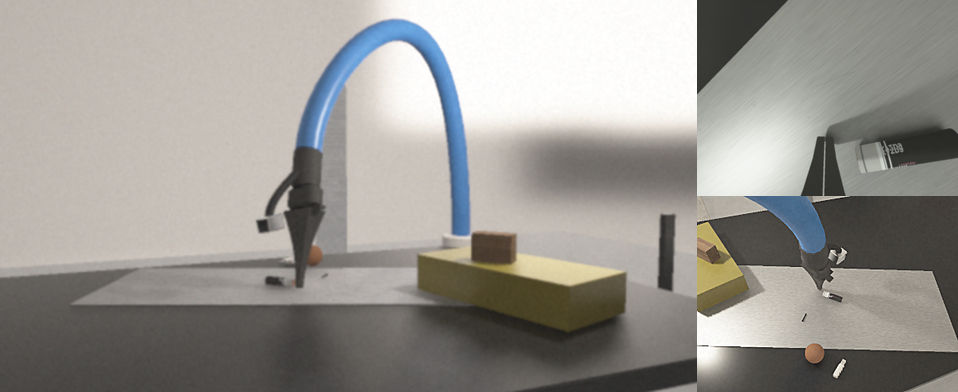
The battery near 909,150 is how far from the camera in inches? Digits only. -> 3.0
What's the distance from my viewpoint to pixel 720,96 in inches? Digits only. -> 4.2
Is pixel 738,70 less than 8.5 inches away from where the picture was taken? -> yes
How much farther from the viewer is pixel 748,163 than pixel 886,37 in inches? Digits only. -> 1.0
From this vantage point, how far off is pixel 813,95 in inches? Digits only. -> 3.8
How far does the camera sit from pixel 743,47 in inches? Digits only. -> 3.9
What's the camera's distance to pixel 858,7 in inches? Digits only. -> 3.4
